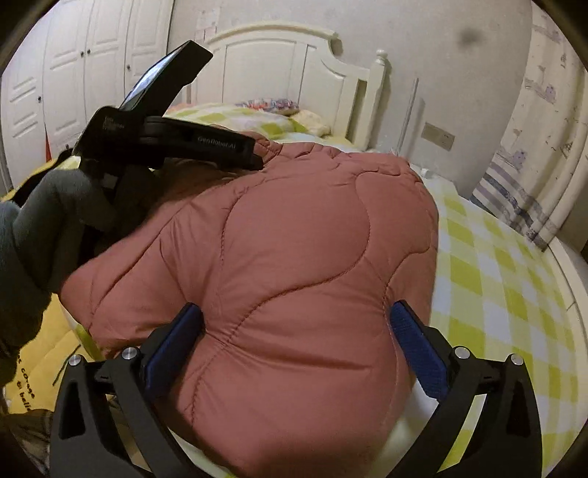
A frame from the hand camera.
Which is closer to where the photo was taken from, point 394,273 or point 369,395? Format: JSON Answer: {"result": "point 369,395"}
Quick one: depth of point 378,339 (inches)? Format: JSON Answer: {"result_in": 3.7}
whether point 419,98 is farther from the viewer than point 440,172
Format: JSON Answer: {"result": false}
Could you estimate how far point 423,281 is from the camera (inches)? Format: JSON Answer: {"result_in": 5.0}
